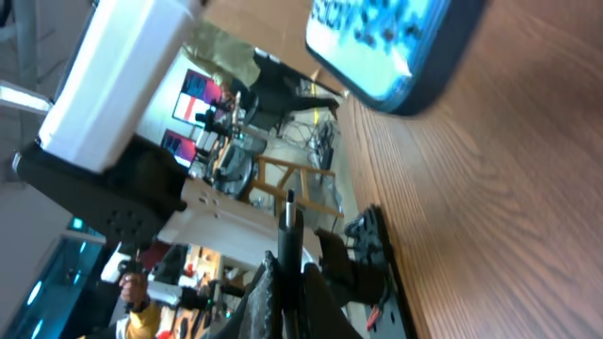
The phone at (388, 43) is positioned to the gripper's right.
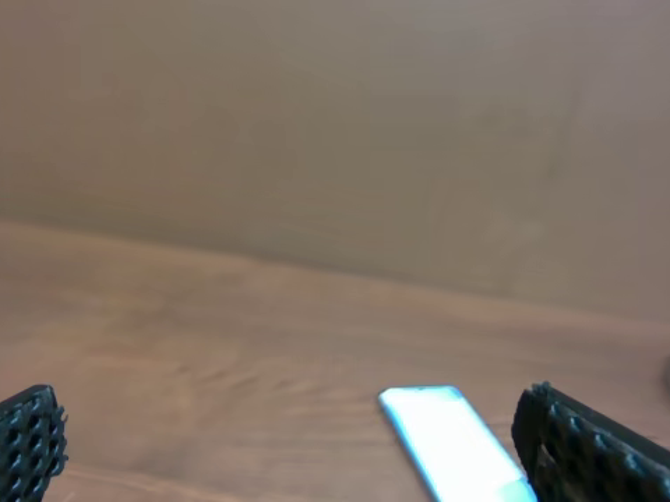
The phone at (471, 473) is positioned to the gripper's right.
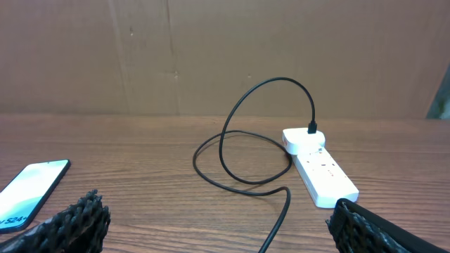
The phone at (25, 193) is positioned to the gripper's left.
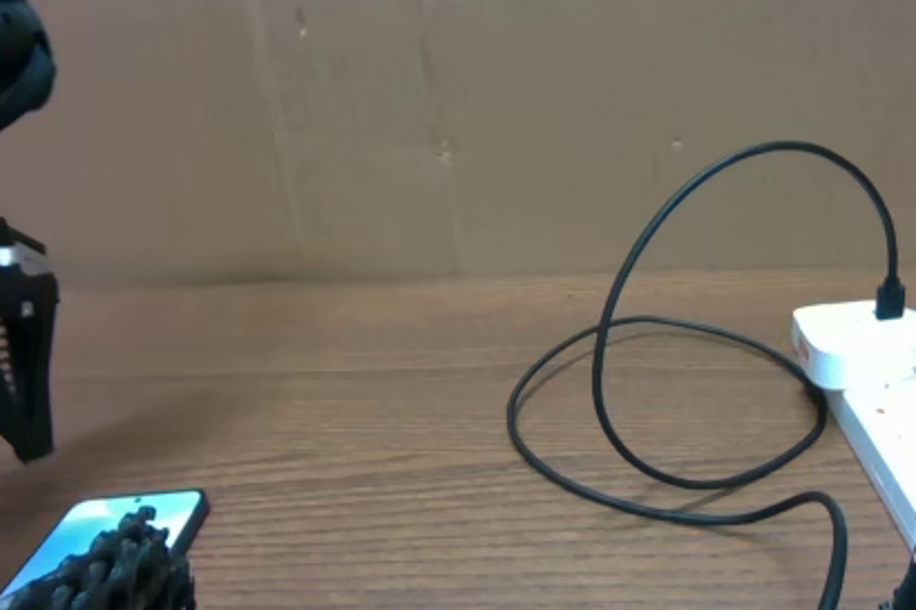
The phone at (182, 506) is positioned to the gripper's left.
